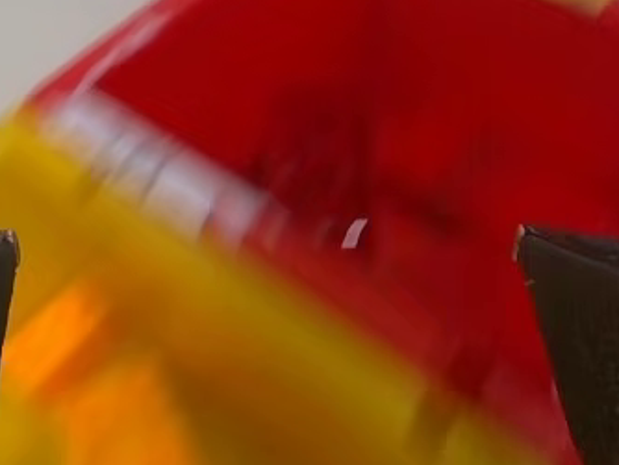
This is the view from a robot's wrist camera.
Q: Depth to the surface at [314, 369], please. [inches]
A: 5
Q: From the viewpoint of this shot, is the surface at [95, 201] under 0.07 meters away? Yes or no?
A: No
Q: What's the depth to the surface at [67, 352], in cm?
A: 18
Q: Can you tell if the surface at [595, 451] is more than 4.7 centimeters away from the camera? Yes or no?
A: Yes
